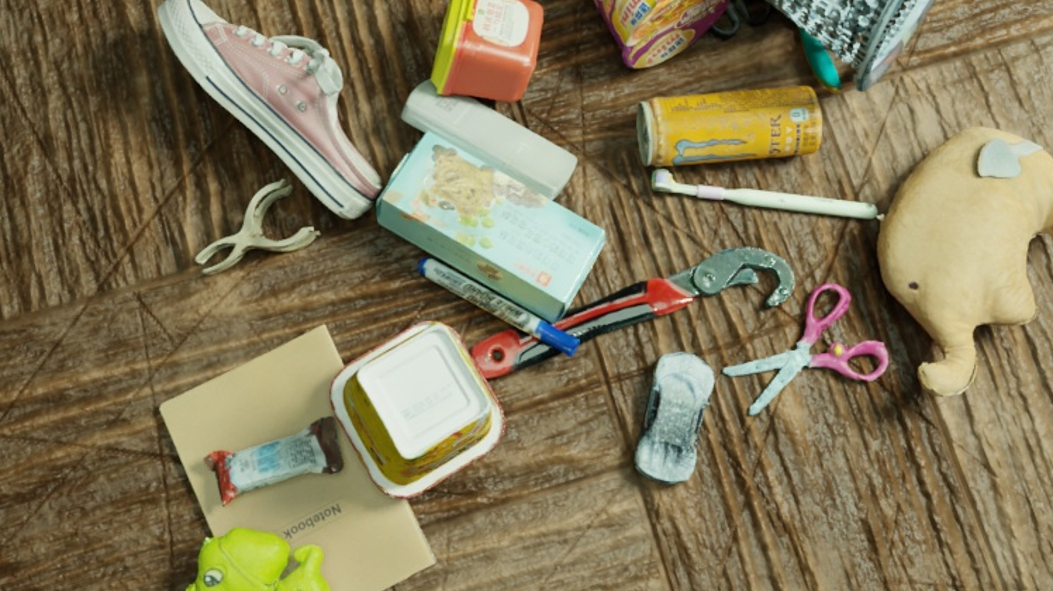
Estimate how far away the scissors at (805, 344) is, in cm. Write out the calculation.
Opposite edges: (724, 374), (849, 291)
Actual size across the line of sight ~ 12.2 cm
Size in pixels = sqrt((849 - 724)**2 + (374 - 291)**2) = 150 px
Focal length ~ 1290 px
Distance = focal length * actual size / size in pixels = 1290 * 12.2 / 150 = 104.9 cm
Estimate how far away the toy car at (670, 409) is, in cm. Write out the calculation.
Opposite edges: (689, 353), (660, 481)
Actual size across the line of sight ~ 10.4 cm
Size in pixels = sqrt((689 - 660)**2 + (481 - 353)**2) = 131 px
Distance = focal length * actual size / size in pixels = 1290 * 10.4 / 131 = 102.4 cm
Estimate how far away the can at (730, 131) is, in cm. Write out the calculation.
Opposite edges: (637, 134), (822, 118)
Actual size across the line of sight ~ 15.5 cm
Size in pixels = sqrt((822 - 637)**2 + (134 - 118)**2) = 186 px
Distance = focal length * actual size / size in pixels = 1290 * 15.5 / 186 = 107.5 cm
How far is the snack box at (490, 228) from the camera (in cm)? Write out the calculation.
Opposite edges: (392, 172), (585, 279)
Actual size across the line of sight ~ 17.9 cm
Size in pixels = sqrt((585 - 392)**2 + (279 - 172)**2) = 221 px
Distance = focal length * actual size / size in pixels = 1290 * 17.9 / 221 = 104.5 cm
